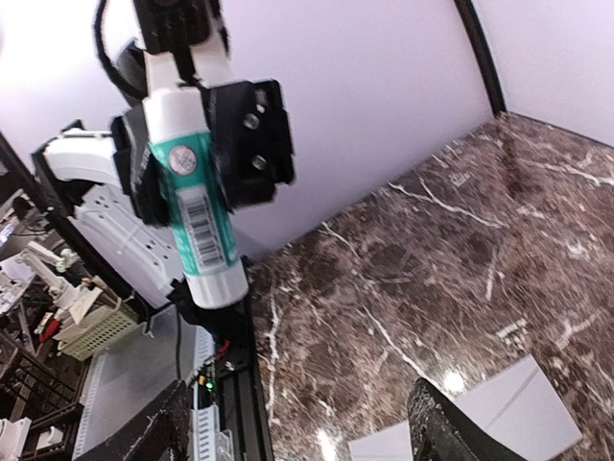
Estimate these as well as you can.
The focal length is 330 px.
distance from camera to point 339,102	61cm
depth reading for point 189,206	11cm
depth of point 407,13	55cm
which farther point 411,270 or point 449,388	point 411,270
